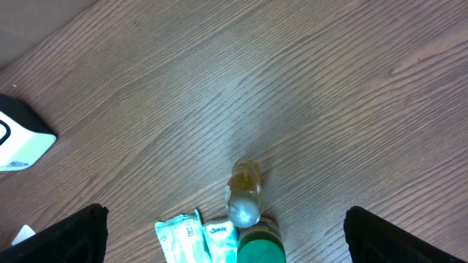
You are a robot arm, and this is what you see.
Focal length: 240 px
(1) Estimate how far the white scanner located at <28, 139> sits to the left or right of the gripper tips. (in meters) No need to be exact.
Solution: left by 0.32 meters
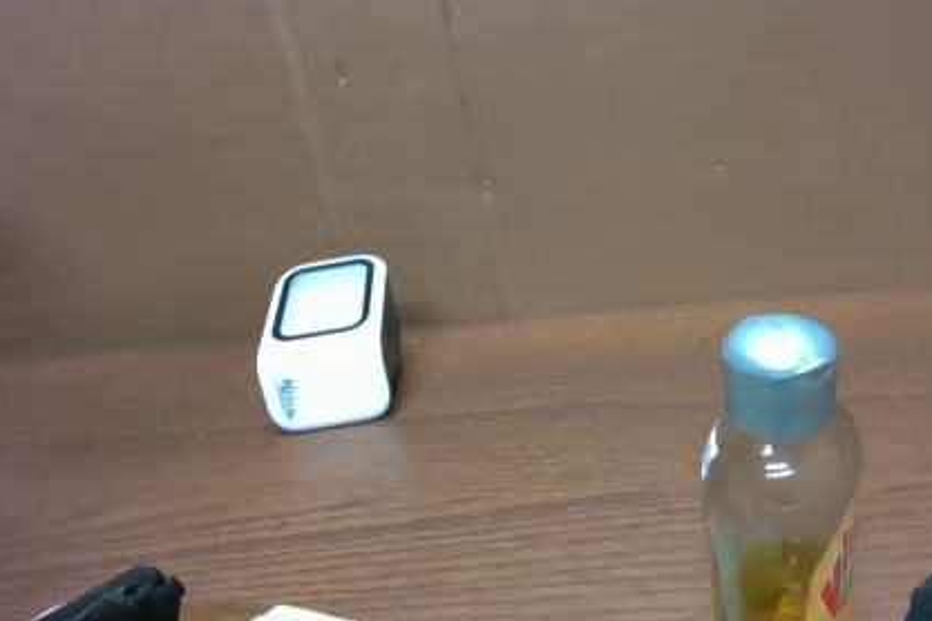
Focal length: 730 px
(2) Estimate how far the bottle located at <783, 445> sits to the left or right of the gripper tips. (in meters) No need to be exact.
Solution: right by 0.06 meters
